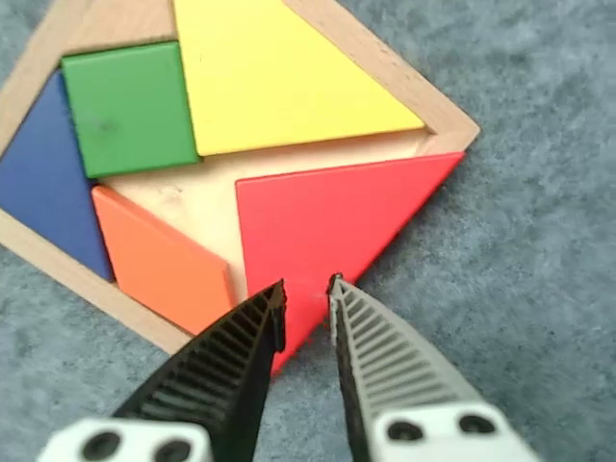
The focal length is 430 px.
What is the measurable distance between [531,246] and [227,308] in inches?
4.03

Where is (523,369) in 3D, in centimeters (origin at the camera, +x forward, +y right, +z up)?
(15.6, 7.7, -4.9)

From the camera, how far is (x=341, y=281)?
0.12 m

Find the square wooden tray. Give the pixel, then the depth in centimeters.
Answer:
(438, 110), 12.7 centimeters

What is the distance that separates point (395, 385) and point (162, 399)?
0.04 m

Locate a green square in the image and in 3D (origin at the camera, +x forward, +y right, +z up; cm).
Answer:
(126,107), at (12.7, -5.3, 3.6)

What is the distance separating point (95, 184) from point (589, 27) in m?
0.16

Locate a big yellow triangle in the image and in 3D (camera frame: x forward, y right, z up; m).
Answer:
(280, 81), at (0.125, -0.008, 0.043)

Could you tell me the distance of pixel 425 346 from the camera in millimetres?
95

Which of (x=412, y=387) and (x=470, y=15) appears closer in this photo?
(x=412, y=387)

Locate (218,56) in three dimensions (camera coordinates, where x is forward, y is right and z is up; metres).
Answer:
(0.123, -0.025, 0.050)

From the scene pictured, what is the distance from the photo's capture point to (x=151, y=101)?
4.98 inches

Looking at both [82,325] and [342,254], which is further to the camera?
[82,325]

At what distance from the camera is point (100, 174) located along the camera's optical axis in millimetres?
133

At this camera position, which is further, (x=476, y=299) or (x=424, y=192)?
(x=476, y=299)

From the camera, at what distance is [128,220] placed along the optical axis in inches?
5.36

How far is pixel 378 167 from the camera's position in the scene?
0.410 ft

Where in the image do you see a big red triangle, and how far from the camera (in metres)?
(318, 217), 0.131 metres

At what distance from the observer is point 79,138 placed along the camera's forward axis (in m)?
0.13

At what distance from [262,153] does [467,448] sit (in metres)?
0.10

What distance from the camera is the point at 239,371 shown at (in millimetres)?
93
